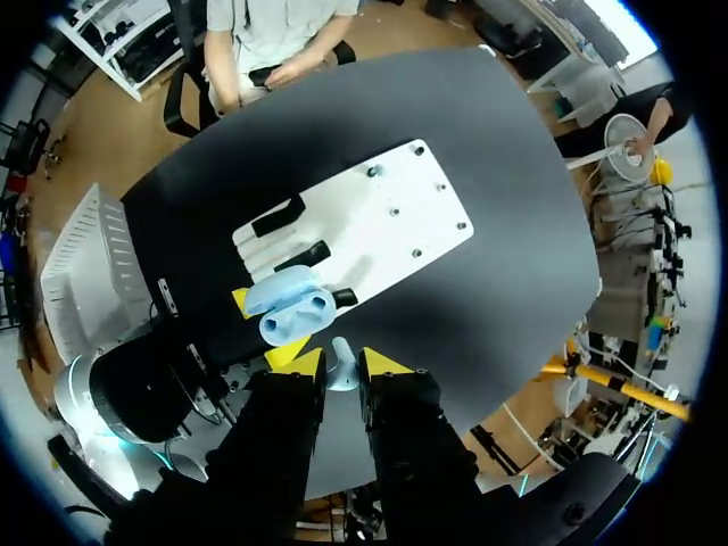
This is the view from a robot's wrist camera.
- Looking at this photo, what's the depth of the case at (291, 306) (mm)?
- ~130 mm
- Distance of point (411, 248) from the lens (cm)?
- ~30.6 cm
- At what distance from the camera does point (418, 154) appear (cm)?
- ~30.2 cm
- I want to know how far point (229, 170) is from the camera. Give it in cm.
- ~29.0 cm
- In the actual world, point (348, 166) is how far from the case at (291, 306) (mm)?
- ~236 mm
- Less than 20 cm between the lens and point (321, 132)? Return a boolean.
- false
